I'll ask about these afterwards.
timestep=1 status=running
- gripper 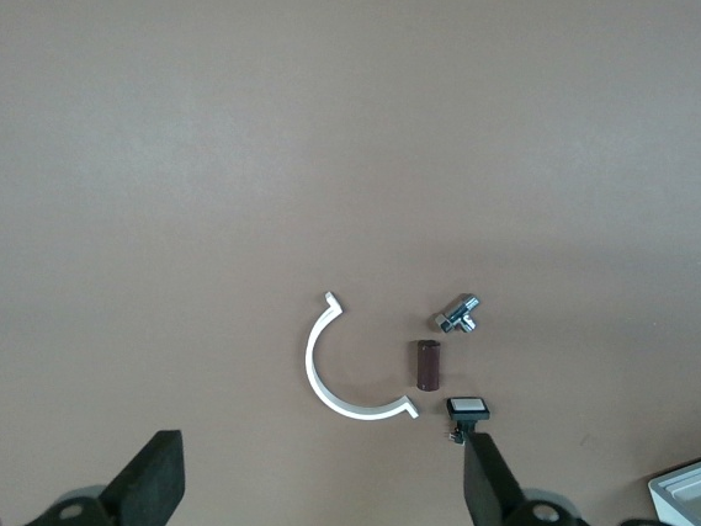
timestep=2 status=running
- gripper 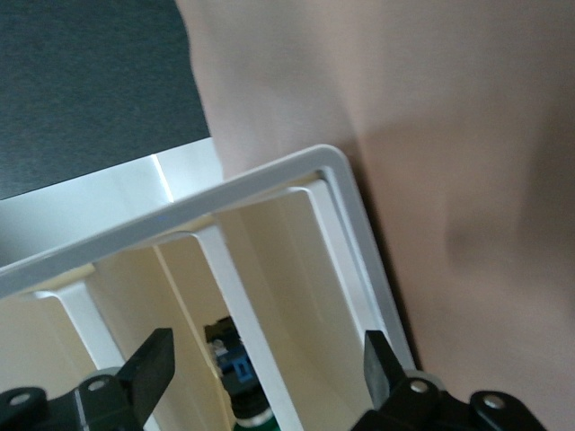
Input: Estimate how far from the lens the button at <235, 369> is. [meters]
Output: I'd say 0.217 metres.
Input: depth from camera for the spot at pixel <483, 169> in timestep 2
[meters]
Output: The spot at pixel <483, 169> in timestep 2 sits about 0.127 metres away.
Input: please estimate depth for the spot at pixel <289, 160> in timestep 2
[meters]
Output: About 0.187 metres.
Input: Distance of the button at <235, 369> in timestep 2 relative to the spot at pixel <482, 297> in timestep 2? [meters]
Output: Somewhere around 0.147 metres.
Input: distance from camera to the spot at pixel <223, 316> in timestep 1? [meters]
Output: The depth is 0.618 metres.
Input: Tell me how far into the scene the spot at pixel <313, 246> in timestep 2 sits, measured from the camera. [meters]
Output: Roughly 0.235 metres.
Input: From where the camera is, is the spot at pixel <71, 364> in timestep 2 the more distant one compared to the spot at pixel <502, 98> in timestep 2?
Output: Yes
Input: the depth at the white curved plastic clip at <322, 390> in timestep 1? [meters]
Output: It's 0.613 metres away.
